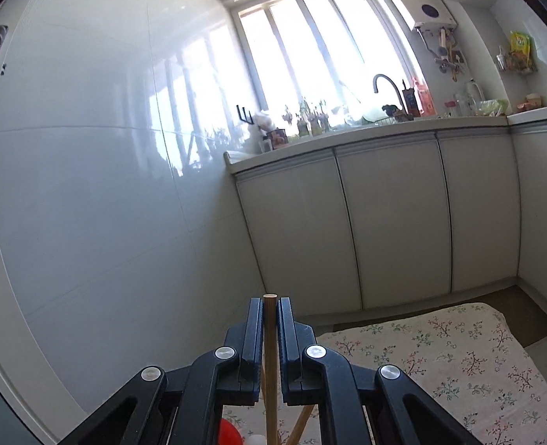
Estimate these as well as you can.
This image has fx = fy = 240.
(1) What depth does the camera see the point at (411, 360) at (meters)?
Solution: 0.32 m
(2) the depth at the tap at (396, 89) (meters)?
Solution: 1.01 m
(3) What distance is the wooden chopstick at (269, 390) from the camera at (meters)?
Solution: 0.11 m
